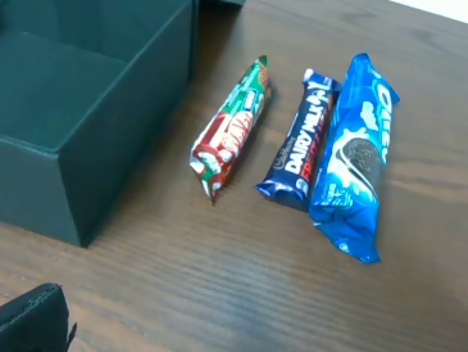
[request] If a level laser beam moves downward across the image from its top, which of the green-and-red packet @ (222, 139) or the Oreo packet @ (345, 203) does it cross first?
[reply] the green-and-red packet
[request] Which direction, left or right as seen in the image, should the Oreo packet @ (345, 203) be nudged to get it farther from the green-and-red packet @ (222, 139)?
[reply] right
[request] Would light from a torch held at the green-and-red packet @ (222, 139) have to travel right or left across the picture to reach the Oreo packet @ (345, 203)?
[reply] right
